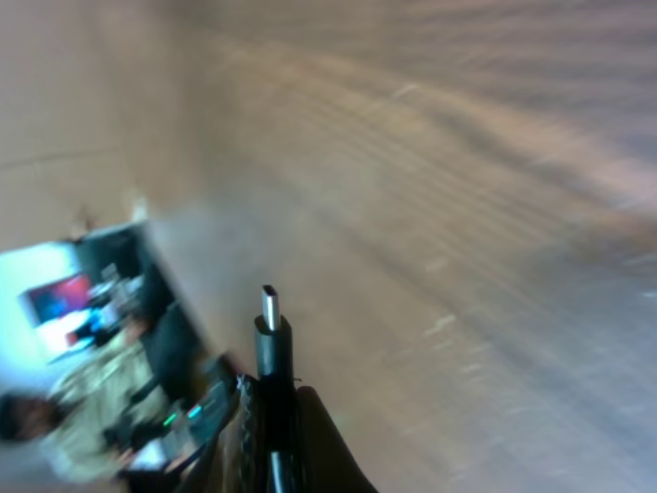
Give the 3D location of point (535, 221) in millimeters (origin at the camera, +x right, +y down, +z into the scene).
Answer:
(58, -7, 130)

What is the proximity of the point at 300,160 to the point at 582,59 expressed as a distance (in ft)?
0.478

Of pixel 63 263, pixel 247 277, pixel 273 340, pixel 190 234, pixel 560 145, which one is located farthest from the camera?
pixel 63 263

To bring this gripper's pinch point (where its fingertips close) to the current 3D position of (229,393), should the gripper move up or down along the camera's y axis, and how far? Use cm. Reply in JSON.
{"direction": "down", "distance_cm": 13.2}

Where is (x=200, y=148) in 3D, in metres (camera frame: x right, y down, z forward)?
(-0.111, -0.085, 0.375)

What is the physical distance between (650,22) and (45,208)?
871mm

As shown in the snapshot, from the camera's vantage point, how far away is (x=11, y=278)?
2747mm

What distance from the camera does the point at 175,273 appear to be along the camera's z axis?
2.228 ft

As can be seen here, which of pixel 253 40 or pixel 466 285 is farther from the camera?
pixel 253 40

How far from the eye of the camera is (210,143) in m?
0.350

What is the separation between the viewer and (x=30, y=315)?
2.672 meters

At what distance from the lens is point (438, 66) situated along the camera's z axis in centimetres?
14.2

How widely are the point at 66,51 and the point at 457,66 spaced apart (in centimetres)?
73.0

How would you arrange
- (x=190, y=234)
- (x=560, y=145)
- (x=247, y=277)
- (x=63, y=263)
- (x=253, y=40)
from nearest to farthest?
(x=560, y=145)
(x=253, y=40)
(x=247, y=277)
(x=190, y=234)
(x=63, y=263)

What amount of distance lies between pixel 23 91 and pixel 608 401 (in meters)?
0.811

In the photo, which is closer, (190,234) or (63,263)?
(190,234)

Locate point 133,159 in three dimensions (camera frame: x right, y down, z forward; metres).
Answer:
(-0.314, -0.140, 0.690)

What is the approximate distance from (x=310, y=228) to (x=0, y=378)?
3281 mm

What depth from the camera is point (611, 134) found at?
4.24 inches

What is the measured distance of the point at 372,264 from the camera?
0.677 ft

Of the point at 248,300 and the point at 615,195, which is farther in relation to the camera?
the point at 248,300

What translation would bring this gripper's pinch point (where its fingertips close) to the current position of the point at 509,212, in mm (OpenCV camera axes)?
(62, -44, 42)

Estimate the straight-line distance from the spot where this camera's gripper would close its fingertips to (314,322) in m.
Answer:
0.188

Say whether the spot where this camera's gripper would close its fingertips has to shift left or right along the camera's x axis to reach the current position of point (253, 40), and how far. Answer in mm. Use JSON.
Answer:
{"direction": "left", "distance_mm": 32}

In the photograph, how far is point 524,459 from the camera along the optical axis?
0.163 meters

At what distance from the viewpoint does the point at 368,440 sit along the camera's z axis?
26.6 cm

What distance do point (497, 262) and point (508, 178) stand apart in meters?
0.028
